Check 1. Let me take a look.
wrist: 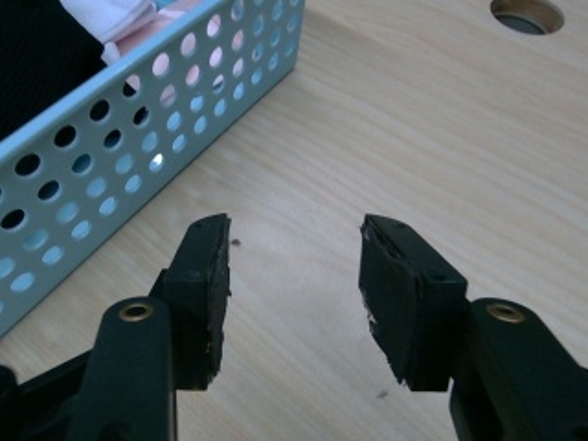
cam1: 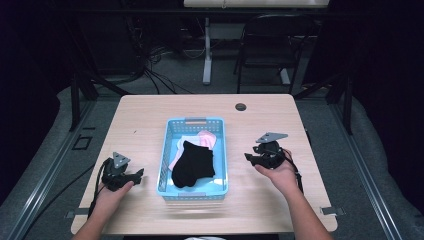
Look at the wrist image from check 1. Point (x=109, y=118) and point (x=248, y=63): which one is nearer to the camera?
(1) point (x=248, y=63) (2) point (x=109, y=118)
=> 2
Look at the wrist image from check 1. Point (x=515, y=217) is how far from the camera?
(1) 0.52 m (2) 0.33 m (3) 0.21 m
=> 3
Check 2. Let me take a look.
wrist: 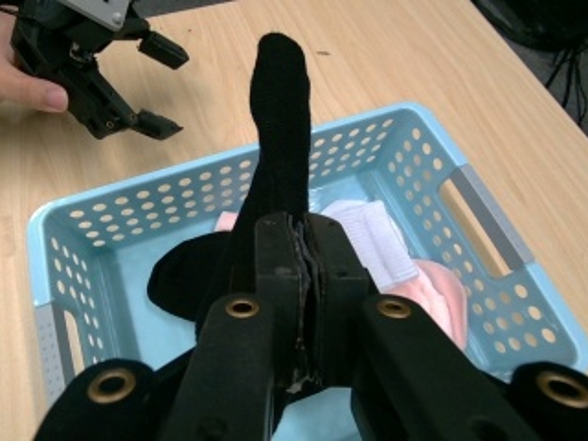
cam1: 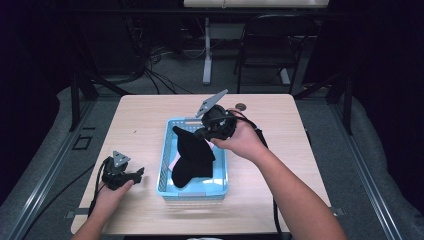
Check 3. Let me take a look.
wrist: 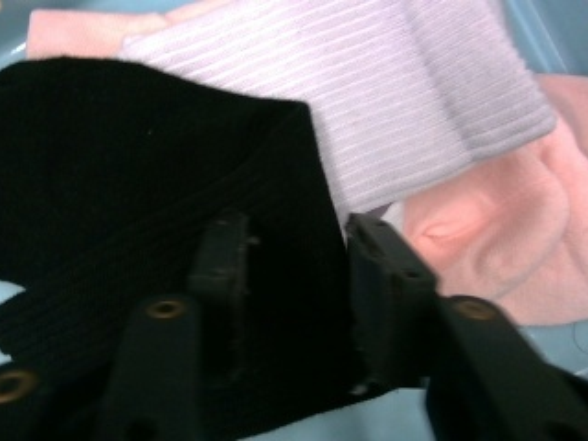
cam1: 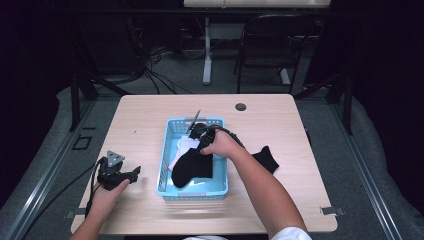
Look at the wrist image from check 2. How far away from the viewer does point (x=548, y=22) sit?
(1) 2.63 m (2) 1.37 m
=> 2
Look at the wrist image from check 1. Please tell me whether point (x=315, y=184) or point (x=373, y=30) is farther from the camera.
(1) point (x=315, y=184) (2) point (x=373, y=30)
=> 2
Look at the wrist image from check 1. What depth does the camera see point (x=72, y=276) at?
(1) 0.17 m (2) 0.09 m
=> 1
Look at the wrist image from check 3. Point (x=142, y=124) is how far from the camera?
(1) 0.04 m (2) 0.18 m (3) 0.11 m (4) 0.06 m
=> 3
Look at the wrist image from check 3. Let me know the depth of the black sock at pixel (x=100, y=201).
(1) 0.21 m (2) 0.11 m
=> 2
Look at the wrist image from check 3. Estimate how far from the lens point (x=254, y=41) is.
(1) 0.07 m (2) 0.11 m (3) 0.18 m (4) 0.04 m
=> 2
